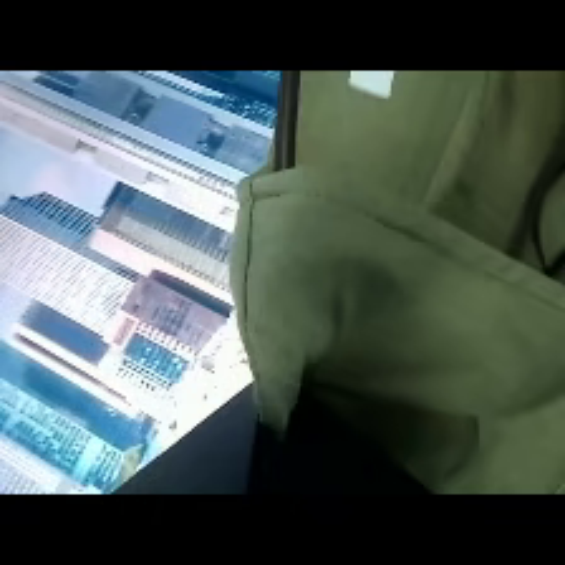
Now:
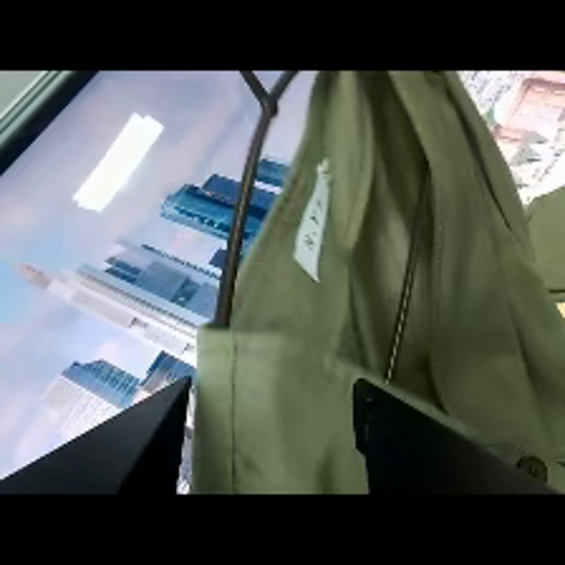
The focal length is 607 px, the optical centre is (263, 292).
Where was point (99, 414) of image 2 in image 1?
[50, 258]
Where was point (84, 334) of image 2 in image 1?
[18, 162]
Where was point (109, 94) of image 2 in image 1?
out of view
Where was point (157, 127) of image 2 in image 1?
out of view
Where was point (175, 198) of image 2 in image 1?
out of view
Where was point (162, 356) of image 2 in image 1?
[119, 188]
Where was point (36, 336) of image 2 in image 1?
out of view
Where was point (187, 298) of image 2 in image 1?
[142, 115]
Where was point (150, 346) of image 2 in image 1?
[102, 176]
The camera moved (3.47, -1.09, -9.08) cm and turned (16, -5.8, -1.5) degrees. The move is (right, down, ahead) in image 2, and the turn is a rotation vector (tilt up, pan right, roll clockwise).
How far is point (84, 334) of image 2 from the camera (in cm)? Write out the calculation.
Same point in image 1: (18, 162)
Lens distortion: small
With the camera's turn undone = (18, 162) rotated by (-16, 5.8, 1.5) degrees = (92, 330)
Shift in x = 92 − 84 = 8 px, too small to triangulate
Depth ≈ 66.0 cm
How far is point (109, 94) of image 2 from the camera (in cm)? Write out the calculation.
Same point in image 1: out of view, so can't triangulate
Depth ≈ 87.6 cm
